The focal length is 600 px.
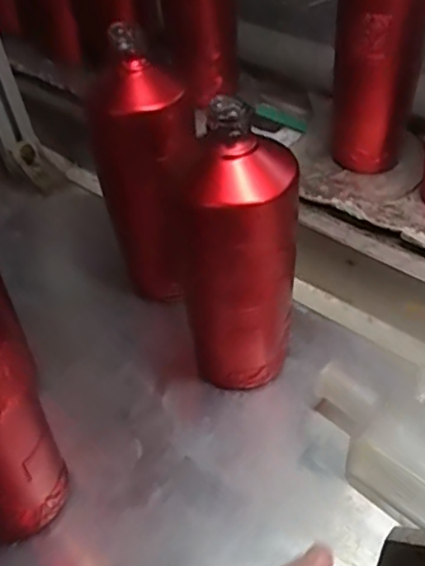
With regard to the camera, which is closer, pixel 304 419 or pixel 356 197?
pixel 304 419

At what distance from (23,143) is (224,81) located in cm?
25.1

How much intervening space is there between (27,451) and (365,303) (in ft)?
1.21

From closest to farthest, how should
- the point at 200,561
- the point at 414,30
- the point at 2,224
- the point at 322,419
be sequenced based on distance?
the point at 200,561 → the point at 322,419 → the point at 414,30 → the point at 2,224

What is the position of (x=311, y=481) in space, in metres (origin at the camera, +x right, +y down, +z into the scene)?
(0.071, 0.142, 0.408)

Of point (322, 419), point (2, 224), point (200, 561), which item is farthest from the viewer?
point (2, 224)

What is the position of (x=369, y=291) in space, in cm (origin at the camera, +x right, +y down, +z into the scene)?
(15.6, 0.9, 58.9)

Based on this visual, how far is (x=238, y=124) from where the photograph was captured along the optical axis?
1.194 feet

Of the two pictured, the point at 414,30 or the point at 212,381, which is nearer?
the point at 212,381

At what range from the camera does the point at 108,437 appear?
44.3 centimetres

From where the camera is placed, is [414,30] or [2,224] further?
[2,224]

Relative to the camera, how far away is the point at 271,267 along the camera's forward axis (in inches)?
15.84

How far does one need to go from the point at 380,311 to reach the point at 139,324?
0.787 ft

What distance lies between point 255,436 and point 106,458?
0.367 feet

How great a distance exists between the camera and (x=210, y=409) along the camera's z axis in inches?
18.21

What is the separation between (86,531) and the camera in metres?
0.39

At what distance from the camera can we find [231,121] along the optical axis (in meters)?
0.37

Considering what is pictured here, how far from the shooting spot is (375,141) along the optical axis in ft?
2.06

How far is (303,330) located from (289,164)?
0.593 feet

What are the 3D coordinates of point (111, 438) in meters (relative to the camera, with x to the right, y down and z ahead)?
(-0.076, 0.118, 0.442)

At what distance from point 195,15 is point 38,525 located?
0.58 m

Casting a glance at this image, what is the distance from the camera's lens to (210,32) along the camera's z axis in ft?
2.44

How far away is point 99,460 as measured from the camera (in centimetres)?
42.9
